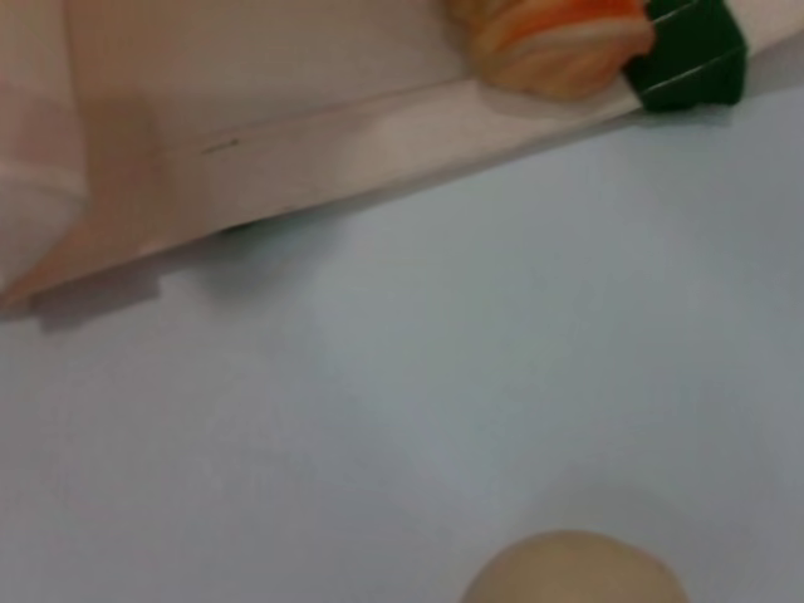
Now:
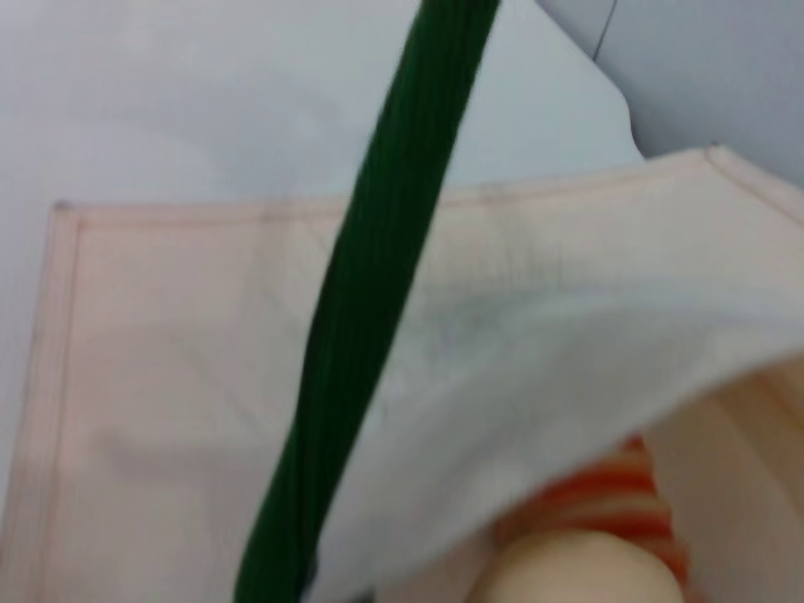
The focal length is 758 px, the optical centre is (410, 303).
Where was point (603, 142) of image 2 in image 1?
out of view
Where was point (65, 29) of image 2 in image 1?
out of view
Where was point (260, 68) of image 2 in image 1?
out of view
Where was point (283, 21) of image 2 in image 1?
out of view
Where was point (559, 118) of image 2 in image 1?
out of view
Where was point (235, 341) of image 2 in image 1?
out of view
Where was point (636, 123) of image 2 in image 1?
out of view
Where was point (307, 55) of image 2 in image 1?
out of view
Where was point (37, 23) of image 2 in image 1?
out of view
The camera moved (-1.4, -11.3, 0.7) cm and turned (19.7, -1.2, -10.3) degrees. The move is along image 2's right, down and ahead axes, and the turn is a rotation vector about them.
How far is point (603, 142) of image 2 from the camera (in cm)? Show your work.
In image 1: out of view, so can't triangulate
Estimated depth ~ 47.1 cm
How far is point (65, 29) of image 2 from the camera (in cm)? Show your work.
In image 1: out of view, so can't triangulate
Estimated depth ~ 46.0 cm
